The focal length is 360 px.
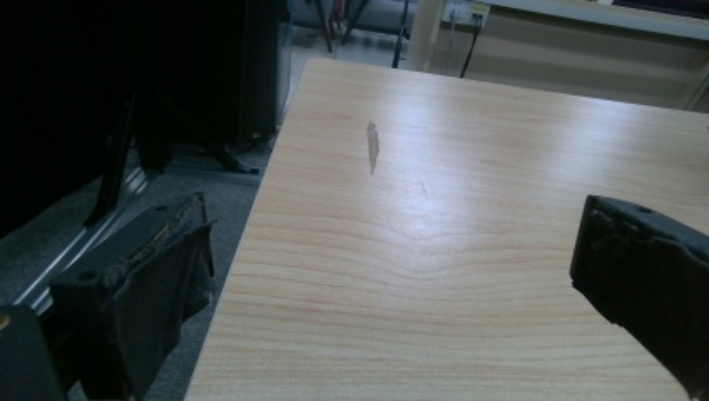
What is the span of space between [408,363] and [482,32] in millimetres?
1560

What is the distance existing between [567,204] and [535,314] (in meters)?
0.12

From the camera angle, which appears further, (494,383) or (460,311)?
(460,311)

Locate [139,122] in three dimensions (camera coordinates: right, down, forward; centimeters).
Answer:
(-71.5, -26.0, 119.8)

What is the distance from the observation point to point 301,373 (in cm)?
13.1

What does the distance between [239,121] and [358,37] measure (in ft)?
8.23

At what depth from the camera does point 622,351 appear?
0.16 meters

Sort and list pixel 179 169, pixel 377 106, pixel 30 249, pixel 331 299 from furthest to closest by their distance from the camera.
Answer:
pixel 179 169 → pixel 30 249 → pixel 377 106 → pixel 331 299

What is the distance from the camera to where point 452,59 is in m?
1.50

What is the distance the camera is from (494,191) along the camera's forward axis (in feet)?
0.85

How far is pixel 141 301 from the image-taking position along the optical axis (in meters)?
0.06

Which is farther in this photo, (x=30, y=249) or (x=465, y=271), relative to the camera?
(x=30, y=249)

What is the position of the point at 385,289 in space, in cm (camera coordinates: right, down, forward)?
(1.4, 4.1, 16.8)

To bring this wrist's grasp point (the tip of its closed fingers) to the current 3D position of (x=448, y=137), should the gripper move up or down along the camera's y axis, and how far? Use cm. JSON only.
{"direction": "up", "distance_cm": 6.4}

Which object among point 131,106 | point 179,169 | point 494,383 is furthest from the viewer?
point 179,169

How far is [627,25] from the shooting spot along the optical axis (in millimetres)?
1321

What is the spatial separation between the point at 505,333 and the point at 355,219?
0.10 m

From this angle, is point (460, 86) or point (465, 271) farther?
point (460, 86)

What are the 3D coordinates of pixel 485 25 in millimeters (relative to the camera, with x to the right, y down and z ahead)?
(513, -686, 1414)

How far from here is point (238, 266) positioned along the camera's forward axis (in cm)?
16.8

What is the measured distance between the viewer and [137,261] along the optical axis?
0.06 m

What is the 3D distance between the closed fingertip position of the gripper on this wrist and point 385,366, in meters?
0.06

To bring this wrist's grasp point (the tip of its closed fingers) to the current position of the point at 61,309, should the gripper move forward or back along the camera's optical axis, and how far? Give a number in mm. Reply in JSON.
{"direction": "back", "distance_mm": 57}

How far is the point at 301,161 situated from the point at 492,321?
0.515ft

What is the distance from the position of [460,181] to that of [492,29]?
1414 mm

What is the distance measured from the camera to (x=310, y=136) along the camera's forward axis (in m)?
0.29

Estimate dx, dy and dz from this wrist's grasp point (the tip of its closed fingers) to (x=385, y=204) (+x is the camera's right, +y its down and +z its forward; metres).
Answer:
(0.009, -0.005, 0.112)
